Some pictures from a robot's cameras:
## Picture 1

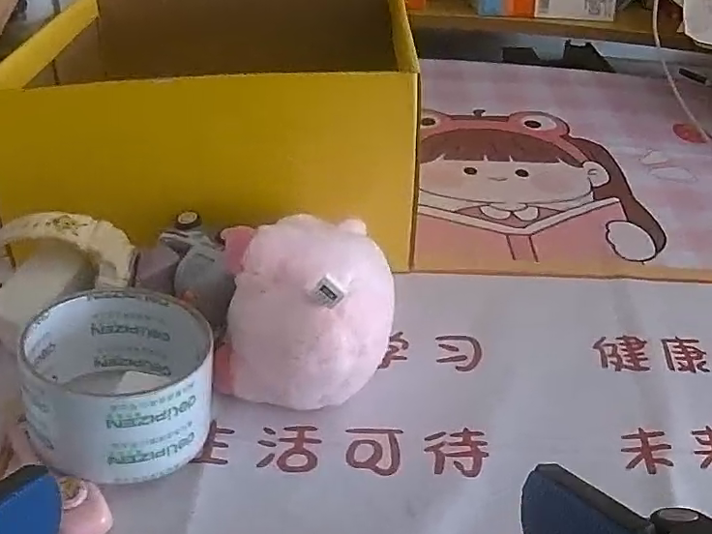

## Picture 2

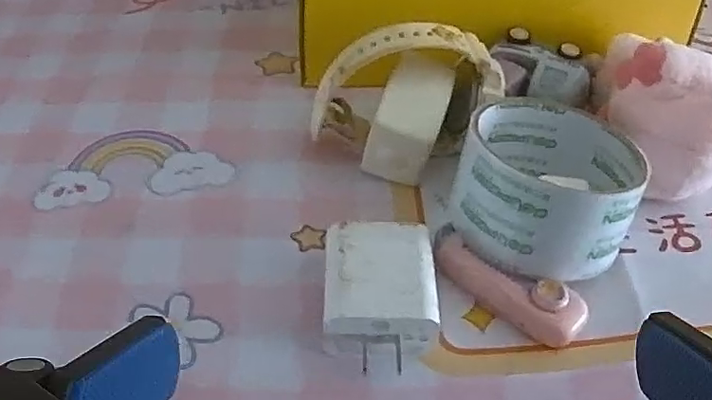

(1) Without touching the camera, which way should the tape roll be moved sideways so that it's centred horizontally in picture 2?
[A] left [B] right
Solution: A
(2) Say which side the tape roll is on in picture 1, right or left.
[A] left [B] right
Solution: A
